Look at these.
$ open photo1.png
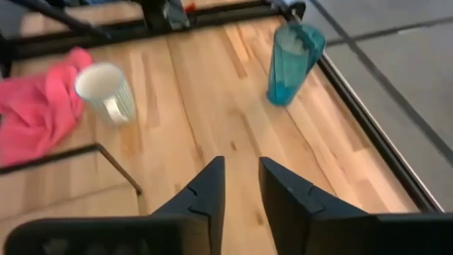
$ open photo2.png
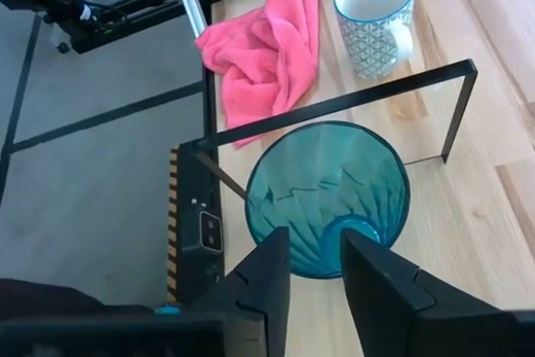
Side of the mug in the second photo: right.
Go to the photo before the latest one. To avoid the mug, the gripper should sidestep right.
